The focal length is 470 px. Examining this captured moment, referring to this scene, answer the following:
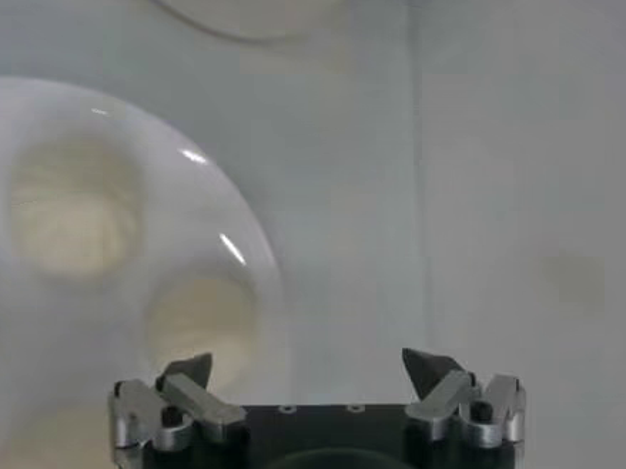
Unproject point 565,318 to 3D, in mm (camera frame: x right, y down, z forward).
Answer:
(224, 75, 424)

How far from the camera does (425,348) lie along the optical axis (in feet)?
1.709

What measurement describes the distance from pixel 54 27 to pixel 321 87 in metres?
0.253

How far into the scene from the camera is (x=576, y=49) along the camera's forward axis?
0.445 metres

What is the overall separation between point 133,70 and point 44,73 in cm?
6.3

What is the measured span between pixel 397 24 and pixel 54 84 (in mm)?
446

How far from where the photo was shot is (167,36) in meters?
0.372

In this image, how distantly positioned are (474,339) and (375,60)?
332 millimetres

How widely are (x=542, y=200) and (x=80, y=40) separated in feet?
1.344

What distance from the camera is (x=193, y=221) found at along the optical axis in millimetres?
341

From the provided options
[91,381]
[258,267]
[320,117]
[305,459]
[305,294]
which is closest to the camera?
[305,459]

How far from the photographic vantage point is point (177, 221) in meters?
0.336

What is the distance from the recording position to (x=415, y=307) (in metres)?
0.533

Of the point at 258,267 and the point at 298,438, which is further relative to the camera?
the point at 258,267

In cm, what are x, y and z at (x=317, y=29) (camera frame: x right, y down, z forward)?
(0.4, -21.4, 49.9)

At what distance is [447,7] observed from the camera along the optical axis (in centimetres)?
54.9

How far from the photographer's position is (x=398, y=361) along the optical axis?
1.637ft

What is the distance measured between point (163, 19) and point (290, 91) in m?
0.132

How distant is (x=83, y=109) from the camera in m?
0.293

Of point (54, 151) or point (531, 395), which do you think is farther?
point (531, 395)

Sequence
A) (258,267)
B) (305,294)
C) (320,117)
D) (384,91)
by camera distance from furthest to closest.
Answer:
(384,91) → (320,117) → (305,294) → (258,267)

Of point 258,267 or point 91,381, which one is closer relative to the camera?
point 91,381

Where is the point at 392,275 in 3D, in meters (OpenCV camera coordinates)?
(0.086, 0.045, 0.515)
